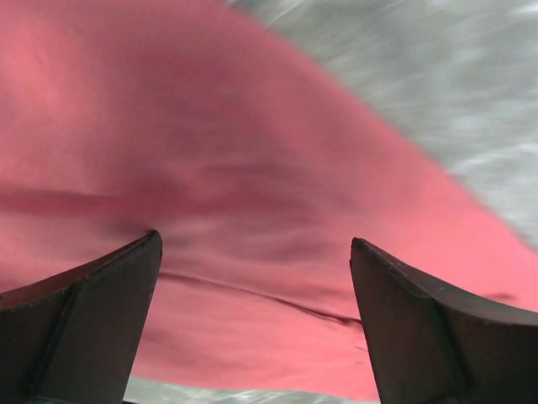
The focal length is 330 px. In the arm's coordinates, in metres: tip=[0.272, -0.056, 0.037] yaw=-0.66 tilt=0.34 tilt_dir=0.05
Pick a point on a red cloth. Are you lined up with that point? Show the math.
Red cloth: pixel (211, 126)
Going straight down, the gripper lands at: (242, 206)
Error right in the image ≈ -0.013 m
Error up in the image ≈ 0.046 m
Image right, in the arm's axes = (cos(yaw), sin(yaw)) = (cos(-0.66), sin(-0.66)) = (0.790, -0.613)
Image up, in the arm's axes = (-sin(yaw), cos(yaw)) = (0.613, 0.790)
Move = error right × image right + error up × image up = -0.013 × (0.790, -0.613) + 0.046 × (0.613, 0.790) = (0.018, 0.044) m
New position = tip + move = (0.272, -0.056) + (0.018, 0.044) = (0.290, -0.012) m
Distance to move = √(0.018² + 0.044²) = 0.048 m
Lined up (within 0.02 m)? 0.048 ≥ 0.02, so no
